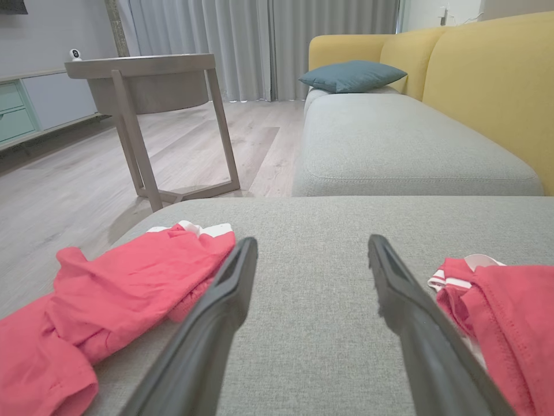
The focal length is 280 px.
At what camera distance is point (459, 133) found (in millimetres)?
761

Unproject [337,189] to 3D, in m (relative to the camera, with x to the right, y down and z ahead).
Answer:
(0.132, -0.041, 0.606)

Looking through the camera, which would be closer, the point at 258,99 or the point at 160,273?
the point at 160,273

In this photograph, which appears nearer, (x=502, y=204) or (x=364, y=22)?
(x=502, y=204)

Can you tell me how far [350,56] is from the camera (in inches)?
99.78

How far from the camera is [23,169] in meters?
1.859

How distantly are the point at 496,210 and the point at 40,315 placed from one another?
20.56 inches

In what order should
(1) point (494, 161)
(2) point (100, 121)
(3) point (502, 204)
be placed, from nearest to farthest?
(3) point (502, 204), (1) point (494, 161), (2) point (100, 121)

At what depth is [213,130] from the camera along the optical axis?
2442 millimetres

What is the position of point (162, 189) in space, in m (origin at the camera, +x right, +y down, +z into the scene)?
(-0.548, -0.086, 1.436)

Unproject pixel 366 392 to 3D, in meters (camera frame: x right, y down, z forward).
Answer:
(0.060, 0.126, 0.179)

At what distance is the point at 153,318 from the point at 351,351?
0.155 metres

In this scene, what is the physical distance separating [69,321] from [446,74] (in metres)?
1.460

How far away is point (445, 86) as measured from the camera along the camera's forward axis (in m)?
1.161

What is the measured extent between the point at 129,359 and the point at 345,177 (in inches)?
19.76

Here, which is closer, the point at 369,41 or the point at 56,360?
the point at 56,360

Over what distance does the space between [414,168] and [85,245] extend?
1113 mm

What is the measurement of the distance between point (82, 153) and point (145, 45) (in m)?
2.245

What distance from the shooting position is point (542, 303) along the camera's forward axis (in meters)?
0.165

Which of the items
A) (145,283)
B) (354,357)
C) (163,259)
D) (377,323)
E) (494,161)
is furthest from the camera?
(494,161)

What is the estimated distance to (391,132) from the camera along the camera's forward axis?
74.7cm

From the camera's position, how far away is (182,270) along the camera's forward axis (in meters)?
0.266

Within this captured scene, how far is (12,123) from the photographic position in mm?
1828
